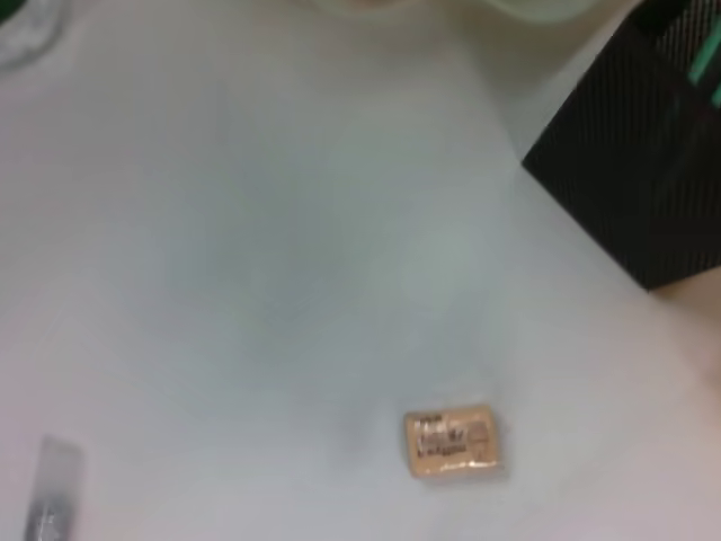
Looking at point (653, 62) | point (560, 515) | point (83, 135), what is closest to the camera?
point (653, 62)

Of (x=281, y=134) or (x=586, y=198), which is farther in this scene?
(x=281, y=134)

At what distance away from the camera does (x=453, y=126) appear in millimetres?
282

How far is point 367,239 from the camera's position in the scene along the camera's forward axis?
27.2cm

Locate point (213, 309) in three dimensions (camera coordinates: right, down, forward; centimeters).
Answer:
(-6.0, 1.4, 26.6)

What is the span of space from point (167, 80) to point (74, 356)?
0.385 feet

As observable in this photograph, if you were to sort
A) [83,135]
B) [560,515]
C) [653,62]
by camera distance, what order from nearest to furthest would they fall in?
1. [653,62]
2. [560,515]
3. [83,135]

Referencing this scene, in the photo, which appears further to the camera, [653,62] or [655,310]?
[655,310]

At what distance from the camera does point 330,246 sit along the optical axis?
10.69 inches

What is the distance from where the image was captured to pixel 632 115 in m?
0.190

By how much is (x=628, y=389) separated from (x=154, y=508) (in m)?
0.182

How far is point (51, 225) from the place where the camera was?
0.893 ft

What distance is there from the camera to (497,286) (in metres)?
0.269

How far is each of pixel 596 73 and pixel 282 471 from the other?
0.566ft

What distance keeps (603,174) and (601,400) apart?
0.288 ft

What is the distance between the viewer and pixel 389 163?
278 mm

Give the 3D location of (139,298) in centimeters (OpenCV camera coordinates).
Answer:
(-8.9, 1.0, 26.7)

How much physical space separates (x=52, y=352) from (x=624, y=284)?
222 mm

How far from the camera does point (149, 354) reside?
0.263 m

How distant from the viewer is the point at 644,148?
19.7 centimetres

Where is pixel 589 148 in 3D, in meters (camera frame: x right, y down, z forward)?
(0.072, -0.040, 0.222)

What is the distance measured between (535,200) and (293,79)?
4.39 inches

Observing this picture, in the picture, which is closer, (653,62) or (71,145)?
(653,62)
